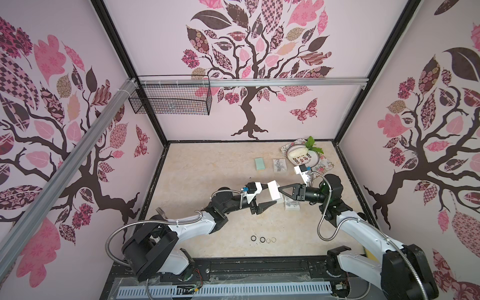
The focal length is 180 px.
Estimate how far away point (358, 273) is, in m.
0.57
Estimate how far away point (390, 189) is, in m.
0.84
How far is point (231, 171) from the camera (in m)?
1.09
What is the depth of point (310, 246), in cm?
81.6
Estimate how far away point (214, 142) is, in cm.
123.2
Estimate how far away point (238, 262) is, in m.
0.78
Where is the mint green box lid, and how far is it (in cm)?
(259, 165), 107.4 cm
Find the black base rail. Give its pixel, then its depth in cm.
(299, 269), 76.3 cm
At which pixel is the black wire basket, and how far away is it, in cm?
(179, 95), 96.9 cm
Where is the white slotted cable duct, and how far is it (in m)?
(297, 287), 0.718 m
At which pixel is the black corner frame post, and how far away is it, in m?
(366, 91), 0.965 m
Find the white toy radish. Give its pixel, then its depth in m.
(309, 144), 1.161 m
